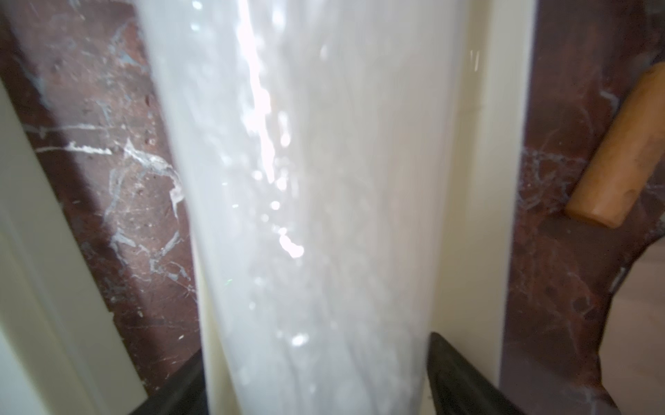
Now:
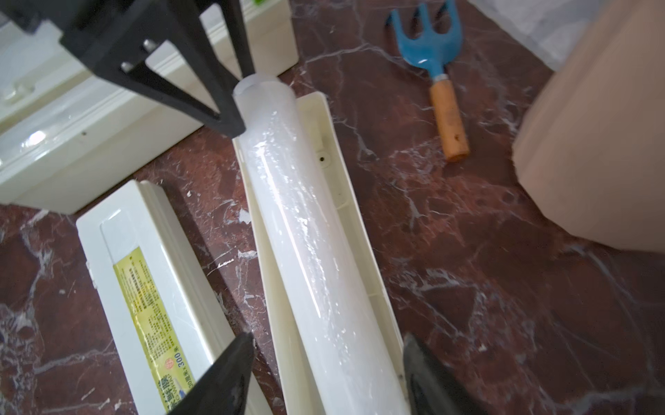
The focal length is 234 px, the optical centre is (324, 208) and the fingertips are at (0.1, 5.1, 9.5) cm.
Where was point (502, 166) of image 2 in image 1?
[609, 261]
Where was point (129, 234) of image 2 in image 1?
out of view
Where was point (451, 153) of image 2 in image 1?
[593, 211]
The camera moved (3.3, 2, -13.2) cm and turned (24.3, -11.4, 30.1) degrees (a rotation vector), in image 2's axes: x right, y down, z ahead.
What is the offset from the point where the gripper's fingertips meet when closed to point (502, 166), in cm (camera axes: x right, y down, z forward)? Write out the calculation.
Match in image 1: (609, 261)
Lens distortion: small
With the camera's turn undone = (609, 261) rotated by (-24.3, 11.4, -30.1) degrees = (798, 168)
Parallax in x = 798 - 502 = 296 px
Pixels from centre = 798 - 324 = 474 px
Depth = (focal length * move right - pixels from centre * move ahead) / parallax = (234 * 3.3 - 474 * (-13.2)) / 296 = (772.2 - (-6256.8)) / 296 = 7029 / 296 = 23.7 cm
Right of the camera: about 18.0 cm
Down from the camera: about -4.1 cm
From the fingertips = (right, down, depth) - fingertips = (18.0, -4.1, 23.7) - (0.1, 5.1, 9.5) = (17.9, -9.2, 14.2) cm
Would closing now pinch that exact spot? no
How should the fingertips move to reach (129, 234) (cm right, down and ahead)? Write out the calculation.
Match in image 1: out of view, so can't triangulate
Depth by eye: about 23.2 cm
Right of the camera: about -19.5 cm
Down from the camera: about 2.4 cm
From the fingertips = (right, down, depth) - fingertips = (-19.5, 2.4, 23.2) - (0.1, 5.1, 9.5) = (-19.6, -2.7, 13.7) cm
Would closing now pinch that exact spot? no
